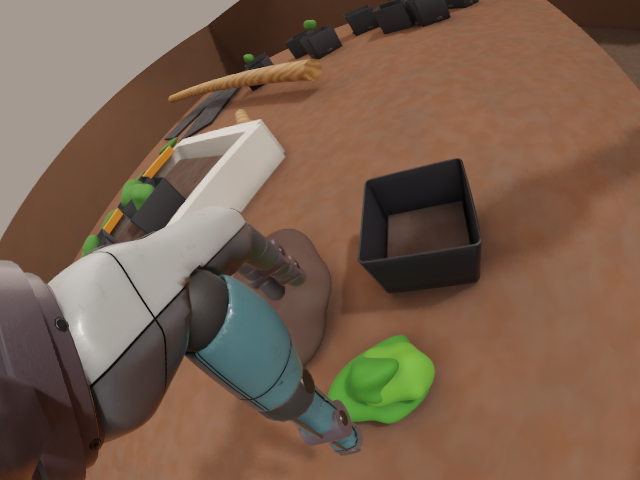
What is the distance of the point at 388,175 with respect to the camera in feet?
1.356

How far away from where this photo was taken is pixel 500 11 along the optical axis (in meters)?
0.850

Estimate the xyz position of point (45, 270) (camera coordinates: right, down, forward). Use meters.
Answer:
(-3.003, 0.334, 2.157)

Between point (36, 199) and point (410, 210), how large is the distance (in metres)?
3.597

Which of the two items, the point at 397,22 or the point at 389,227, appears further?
the point at 397,22

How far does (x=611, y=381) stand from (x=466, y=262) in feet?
0.808

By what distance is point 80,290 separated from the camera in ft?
0.181

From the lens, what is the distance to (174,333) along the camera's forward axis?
7.3 cm

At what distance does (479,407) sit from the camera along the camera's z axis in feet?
0.852

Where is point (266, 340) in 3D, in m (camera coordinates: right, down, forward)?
(-0.019, 0.036, 0.098)

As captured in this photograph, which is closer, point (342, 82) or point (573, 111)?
point (573, 111)

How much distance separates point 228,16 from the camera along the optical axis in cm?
334.8

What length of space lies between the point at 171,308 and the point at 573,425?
1.264 feet

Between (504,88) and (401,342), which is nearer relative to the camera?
(401,342)

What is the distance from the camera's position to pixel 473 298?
1.124ft

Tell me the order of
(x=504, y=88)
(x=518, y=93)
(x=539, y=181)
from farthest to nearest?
(x=504, y=88) > (x=518, y=93) > (x=539, y=181)

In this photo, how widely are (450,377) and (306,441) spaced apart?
0.243 m

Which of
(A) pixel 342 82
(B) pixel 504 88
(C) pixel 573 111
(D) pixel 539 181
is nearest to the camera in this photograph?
(D) pixel 539 181

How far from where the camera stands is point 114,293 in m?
0.062

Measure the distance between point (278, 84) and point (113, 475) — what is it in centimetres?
180.0

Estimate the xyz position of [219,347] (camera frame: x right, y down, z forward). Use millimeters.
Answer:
(-33, 36, 88)

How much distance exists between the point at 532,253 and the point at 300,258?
342 millimetres

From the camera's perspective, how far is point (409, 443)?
10.77 inches
